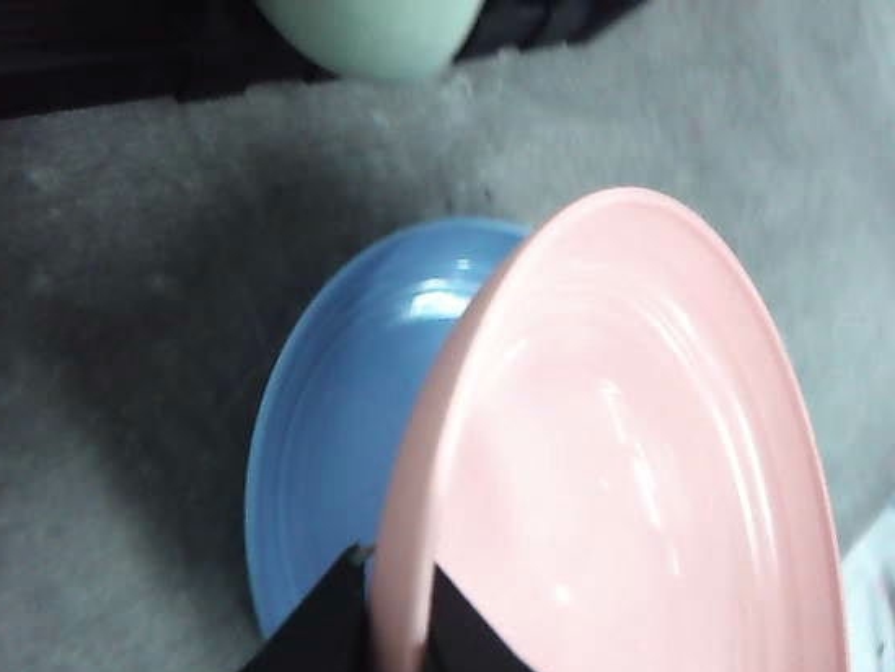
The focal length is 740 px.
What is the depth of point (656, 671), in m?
0.21
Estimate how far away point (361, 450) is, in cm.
25.2
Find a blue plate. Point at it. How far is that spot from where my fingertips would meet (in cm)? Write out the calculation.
Where the fingertips would meet: pixel (391, 570), depth ≈ 12.3 cm
Blue plate: pixel (326, 424), depth ≈ 24.3 cm
Ahead = object depth − fingertip depth = 24.3 − 12.3 = 12.0 cm
Right of the fingertips ≈ -2.0 cm
Down from the fingertips ≈ -1.9 cm
Total distance = √(ahead² + right² + down²) = √(12.0² + (-2.0)² + (-1.9)²) = 12.3 cm
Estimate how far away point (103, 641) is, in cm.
20.8
